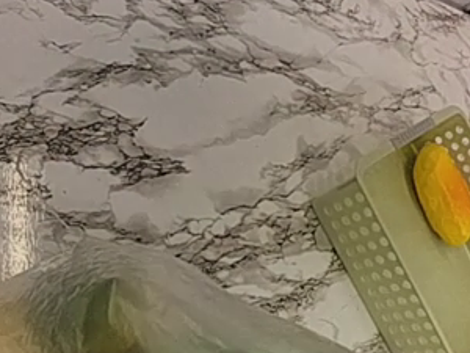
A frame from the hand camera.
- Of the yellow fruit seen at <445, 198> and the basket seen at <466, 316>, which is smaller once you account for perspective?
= yellow fruit
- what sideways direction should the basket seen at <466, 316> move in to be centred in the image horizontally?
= left
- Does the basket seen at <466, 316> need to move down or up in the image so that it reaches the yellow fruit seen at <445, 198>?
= up
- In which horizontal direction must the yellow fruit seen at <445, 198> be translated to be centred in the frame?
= left
